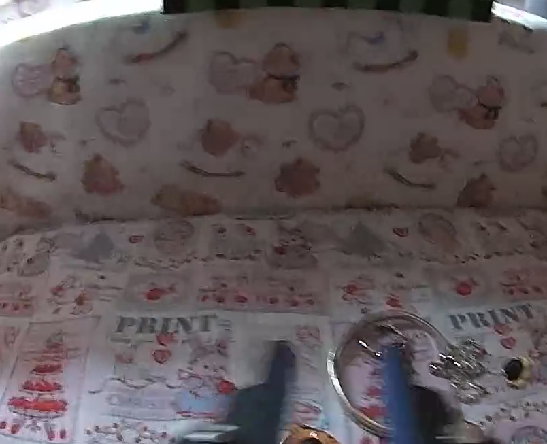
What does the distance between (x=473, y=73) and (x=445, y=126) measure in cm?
4.0

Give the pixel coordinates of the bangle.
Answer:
[337,374]

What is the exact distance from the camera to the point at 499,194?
0.910 feet

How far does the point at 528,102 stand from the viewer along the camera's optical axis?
9.17 inches

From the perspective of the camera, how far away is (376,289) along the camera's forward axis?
0.223 metres

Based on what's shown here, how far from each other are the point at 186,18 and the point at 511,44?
19.2 cm

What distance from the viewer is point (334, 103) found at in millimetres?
240

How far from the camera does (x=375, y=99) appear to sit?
0.238 metres

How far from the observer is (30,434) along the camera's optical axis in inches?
6.06

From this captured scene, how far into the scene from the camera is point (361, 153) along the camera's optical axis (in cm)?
26.1

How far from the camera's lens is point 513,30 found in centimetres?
20.6

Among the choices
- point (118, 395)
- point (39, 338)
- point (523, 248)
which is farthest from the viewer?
point (523, 248)

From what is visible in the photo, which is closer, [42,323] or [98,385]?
[98,385]

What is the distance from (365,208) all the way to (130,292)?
6.49 inches

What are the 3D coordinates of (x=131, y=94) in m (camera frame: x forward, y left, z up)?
(0.231, 0.086, 0.076)

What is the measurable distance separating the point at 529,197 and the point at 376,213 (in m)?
0.127

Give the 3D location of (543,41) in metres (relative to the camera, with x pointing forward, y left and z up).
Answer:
(0.207, -0.166, 0.119)

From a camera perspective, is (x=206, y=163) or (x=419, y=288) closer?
(x=419, y=288)
